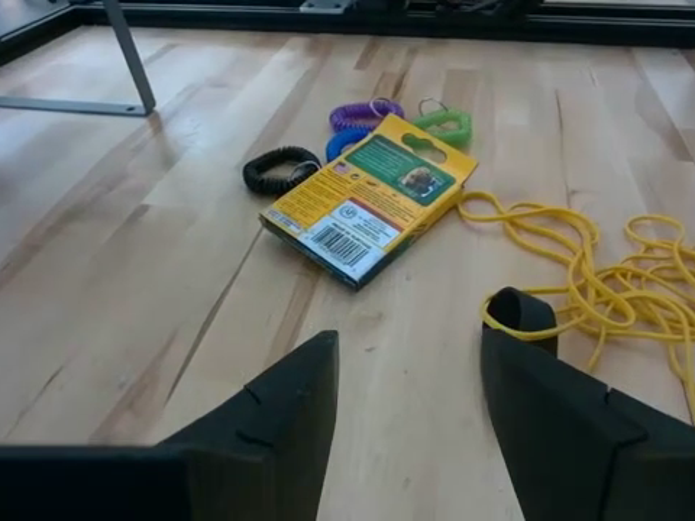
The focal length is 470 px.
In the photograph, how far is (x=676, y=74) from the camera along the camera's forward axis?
0.405 metres

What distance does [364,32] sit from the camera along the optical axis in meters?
0.515

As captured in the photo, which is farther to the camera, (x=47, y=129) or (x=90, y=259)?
(x=47, y=129)

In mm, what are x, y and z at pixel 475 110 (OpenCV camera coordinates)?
(103, -120, 373)

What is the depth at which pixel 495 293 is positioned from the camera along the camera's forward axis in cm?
20.9

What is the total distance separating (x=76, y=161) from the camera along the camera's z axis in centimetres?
34.8

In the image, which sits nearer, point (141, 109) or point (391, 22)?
point (141, 109)

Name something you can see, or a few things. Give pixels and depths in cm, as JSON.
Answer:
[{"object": "yellow-and-green crayon box", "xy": [369, 201], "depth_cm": 26.4}, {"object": "small black clip", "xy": [519, 313], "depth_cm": 19.0}]

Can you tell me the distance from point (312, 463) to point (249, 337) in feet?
0.484

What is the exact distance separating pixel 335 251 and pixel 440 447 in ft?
0.357

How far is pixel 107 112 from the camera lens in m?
0.402

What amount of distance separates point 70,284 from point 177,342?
0.079 metres

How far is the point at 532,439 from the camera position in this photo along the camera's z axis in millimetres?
80

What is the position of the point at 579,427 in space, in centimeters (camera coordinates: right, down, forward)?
(3.3, 2.4, 6.5)

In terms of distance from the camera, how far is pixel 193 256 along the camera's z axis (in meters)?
0.264

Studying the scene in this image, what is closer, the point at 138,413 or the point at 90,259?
the point at 138,413

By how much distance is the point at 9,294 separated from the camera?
25.0 cm

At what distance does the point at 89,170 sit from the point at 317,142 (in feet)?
0.532
